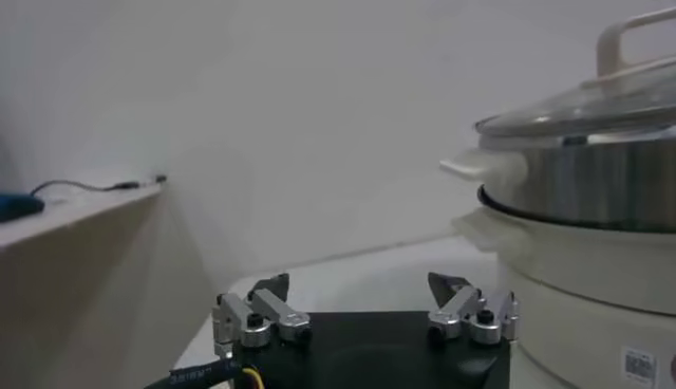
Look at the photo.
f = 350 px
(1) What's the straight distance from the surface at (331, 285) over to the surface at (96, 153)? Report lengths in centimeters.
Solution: 49 cm.
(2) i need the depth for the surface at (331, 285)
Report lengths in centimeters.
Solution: 56 cm.
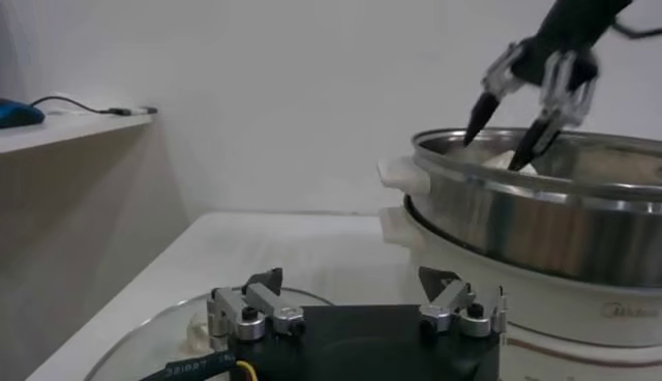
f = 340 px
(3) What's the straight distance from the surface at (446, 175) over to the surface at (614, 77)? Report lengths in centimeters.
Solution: 58 cm.
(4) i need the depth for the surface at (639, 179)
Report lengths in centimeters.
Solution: 39 cm.
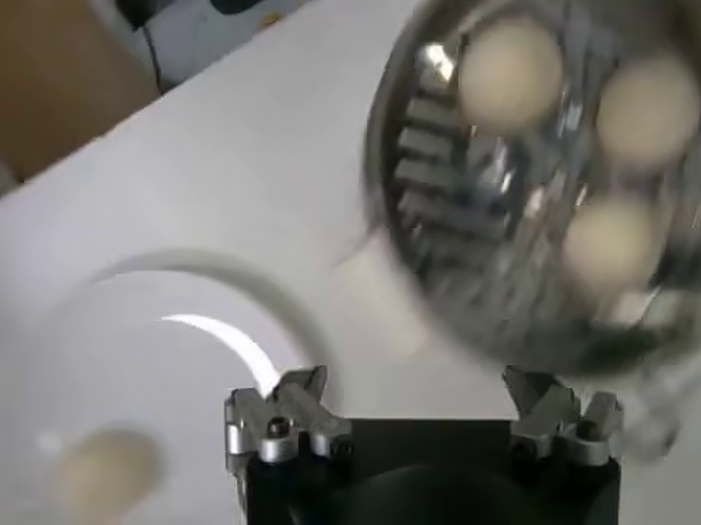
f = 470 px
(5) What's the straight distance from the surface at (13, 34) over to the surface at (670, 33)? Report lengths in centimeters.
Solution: 135 cm.
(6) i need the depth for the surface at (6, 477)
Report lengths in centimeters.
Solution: 51 cm.
